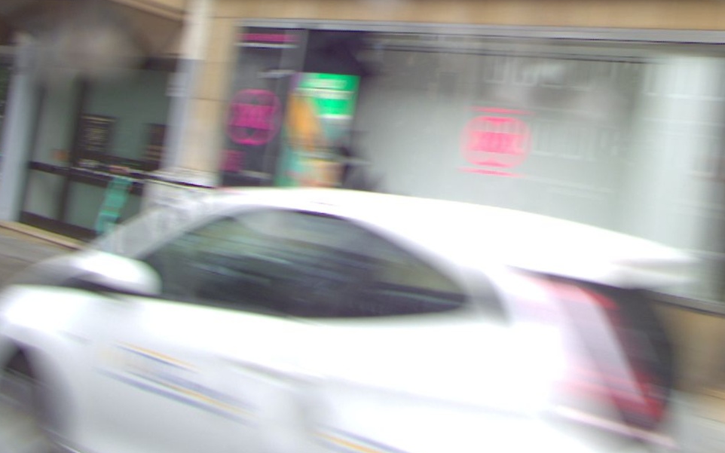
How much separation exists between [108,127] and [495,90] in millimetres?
5506

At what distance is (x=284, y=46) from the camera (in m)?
8.15

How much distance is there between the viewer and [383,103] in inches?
320

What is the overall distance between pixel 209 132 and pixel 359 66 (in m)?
2.11

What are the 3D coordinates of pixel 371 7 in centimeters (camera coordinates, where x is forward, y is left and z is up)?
(746, -11, 213)

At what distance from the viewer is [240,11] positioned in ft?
28.3

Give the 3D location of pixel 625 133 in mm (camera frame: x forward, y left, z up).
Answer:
(6449, -2382, 808)

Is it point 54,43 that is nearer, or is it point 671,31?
point 671,31

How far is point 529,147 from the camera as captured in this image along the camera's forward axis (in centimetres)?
703

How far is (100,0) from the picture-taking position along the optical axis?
8575 millimetres

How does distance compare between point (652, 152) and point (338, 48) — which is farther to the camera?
point (338, 48)

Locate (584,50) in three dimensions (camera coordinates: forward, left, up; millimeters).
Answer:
(6556, -2032, 1553)

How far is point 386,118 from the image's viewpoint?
808 centimetres

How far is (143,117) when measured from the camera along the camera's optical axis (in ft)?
31.9

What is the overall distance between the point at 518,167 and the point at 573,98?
2.73 ft

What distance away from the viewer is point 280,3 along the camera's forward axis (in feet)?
26.9

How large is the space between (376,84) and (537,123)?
6.65ft

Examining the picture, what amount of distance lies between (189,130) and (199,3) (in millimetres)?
1481

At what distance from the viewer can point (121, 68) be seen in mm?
10247

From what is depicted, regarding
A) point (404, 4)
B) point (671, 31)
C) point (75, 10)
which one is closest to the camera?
point (671, 31)

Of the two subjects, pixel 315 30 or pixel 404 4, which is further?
pixel 315 30

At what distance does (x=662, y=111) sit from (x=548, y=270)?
4.06 m

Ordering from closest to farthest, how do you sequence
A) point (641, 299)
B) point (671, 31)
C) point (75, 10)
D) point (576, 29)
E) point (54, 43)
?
point (641, 299) → point (671, 31) → point (576, 29) → point (75, 10) → point (54, 43)
